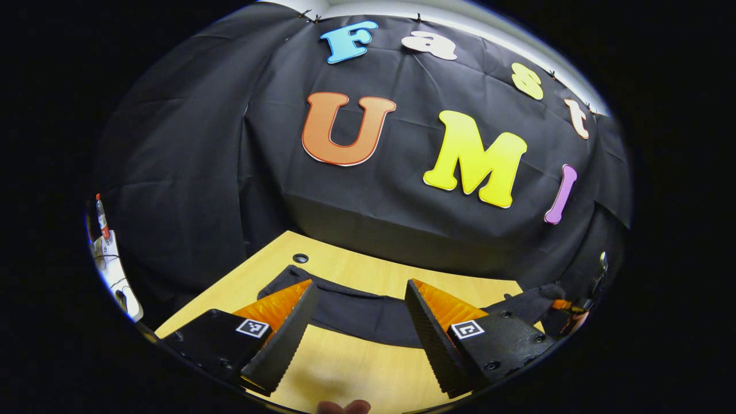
> distance camera the spot at pixel (405, 260)
Somewhere near 68 cm.
> Depth estimate for the spot at pixel (371, 141), please.
Approximately 55 cm.
> distance the spot at pixel (405, 260) and the spot at pixel (282, 119)
approx 77 cm
> Depth estimate for the spot at pixel (240, 290), please.
Around 35 cm.
> What is the depth value of the spot at pixel (422, 99)?
48 cm, roughly.
> I want to know how far the spot at pixel (424, 278) is from the camera.
61 cm or so.
> How far are the spot at pixel (284, 297) and the spot at pixel (422, 99) from each other?
Somewhere around 65 cm.
